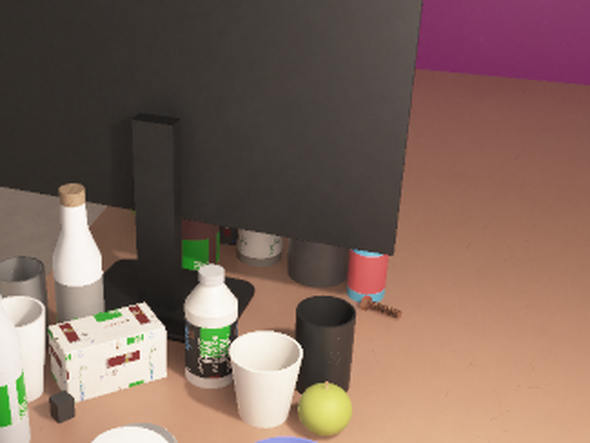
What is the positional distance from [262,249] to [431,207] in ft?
1.16

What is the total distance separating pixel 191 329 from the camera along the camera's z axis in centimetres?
116.6

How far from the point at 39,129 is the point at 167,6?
0.26m

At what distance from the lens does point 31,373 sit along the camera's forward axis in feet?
3.71

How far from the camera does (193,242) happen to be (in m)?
1.42

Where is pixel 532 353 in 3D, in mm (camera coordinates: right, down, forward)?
(306, 171, 1302)

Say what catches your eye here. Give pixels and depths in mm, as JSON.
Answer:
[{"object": "monitor", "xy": [184, 73], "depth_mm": 1198}, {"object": "box", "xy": [108, 351], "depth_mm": 1148}]

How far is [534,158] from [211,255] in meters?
0.72

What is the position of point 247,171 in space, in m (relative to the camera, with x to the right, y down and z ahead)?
(-0.059, -0.062, 1.232)

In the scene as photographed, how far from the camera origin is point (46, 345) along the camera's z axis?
1248mm

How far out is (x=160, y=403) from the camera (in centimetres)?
116.3

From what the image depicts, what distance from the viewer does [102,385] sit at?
3.822 ft

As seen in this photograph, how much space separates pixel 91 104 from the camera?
125.3cm

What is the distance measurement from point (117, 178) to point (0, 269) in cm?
19.4

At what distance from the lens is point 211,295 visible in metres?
1.15
